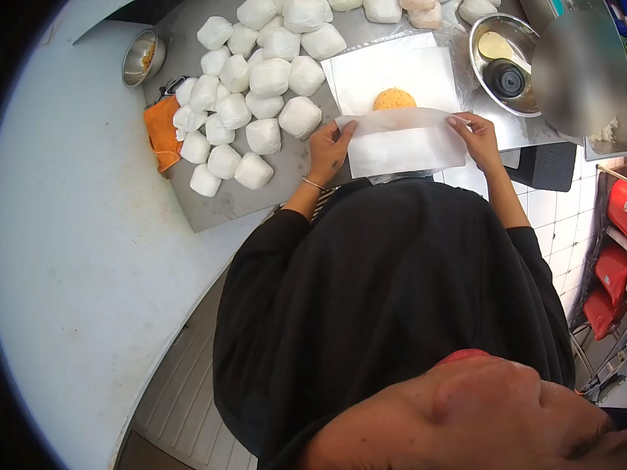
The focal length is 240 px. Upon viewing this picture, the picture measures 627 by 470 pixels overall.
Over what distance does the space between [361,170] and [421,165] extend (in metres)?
0.13

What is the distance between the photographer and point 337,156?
0.42m

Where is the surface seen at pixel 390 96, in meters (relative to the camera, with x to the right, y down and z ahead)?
(0.134, -0.263, 0.381)

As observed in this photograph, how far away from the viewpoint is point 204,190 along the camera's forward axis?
1.882 ft

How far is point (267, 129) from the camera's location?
1.531ft

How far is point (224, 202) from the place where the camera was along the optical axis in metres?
0.61

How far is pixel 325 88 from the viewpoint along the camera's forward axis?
1.412 ft

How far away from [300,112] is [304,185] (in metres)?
0.15

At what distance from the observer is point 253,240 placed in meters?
0.41

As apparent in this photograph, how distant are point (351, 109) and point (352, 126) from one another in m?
0.07

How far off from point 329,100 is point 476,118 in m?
0.29

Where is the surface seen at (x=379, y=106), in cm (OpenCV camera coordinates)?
(11.7, -24.6, 39.7)

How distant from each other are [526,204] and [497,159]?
1300mm

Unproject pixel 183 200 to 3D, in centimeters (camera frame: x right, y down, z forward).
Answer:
(-39.7, -10.0, 64.6)

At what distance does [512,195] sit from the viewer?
12.43 inches

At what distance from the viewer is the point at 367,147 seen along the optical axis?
467mm

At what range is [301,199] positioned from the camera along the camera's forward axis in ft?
1.40

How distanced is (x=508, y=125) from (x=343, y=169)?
41.0 centimetres
